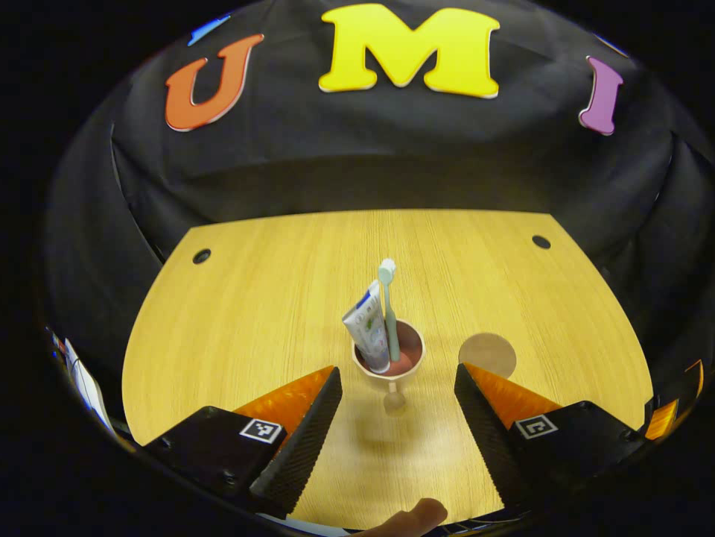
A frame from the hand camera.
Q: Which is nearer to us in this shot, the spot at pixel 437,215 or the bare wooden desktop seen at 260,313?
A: The bare wooden desktop seen at 260,313.
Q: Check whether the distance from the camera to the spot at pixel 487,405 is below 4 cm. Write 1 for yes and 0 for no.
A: 0
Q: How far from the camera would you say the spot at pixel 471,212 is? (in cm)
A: About 52.8 cm.
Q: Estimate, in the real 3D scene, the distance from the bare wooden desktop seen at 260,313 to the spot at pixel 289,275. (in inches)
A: About 3.9 in.
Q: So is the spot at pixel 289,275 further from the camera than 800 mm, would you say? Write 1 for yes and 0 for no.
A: 0
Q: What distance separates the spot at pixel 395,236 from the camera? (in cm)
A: About 48.6 cm.
